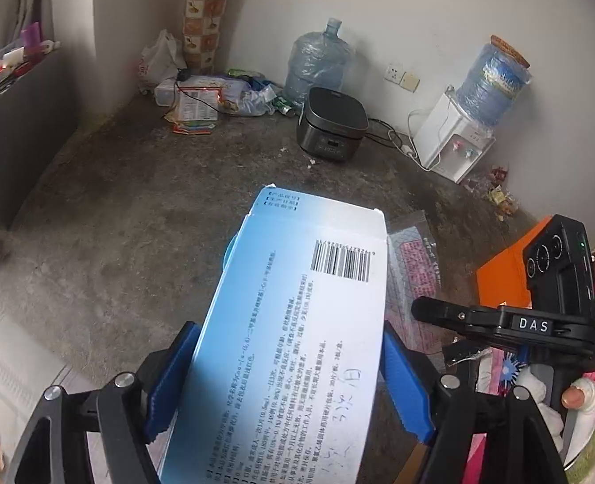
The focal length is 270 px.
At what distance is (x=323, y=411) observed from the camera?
83 mm

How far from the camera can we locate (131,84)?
90.2cm

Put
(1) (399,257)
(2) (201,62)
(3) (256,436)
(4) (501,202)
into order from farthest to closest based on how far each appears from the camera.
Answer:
(4) (501,202) > (2) (201,62) > (1) (399,257) > (3) (256,436)

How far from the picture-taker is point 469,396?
2.49 inches

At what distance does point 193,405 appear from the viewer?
7.8 centimetres

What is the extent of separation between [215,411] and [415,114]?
1.56 metres

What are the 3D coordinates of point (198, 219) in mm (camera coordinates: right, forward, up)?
(-277, 733, 66)

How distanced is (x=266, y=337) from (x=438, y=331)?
14.5 cm

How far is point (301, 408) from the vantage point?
0.270 feet

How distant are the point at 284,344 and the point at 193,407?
0.137 feet

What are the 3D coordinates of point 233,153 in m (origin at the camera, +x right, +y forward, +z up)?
(-0.220, 0.908, 0.314)

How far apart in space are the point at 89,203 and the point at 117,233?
173mm

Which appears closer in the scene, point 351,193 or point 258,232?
point 258,232

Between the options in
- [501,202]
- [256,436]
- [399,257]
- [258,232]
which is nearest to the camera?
[256,436]

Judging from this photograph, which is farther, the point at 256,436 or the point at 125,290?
the point at 125,290

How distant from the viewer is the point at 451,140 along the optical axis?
107.8 cm

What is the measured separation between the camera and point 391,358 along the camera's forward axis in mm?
99

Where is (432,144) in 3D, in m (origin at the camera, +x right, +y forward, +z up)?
(0.668, 1.174, 0.486)

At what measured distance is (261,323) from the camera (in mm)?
102

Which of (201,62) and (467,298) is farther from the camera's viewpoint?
(201,62)

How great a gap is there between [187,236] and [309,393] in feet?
2.24

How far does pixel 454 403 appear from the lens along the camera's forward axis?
62mm

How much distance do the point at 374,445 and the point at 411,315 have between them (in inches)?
23.45
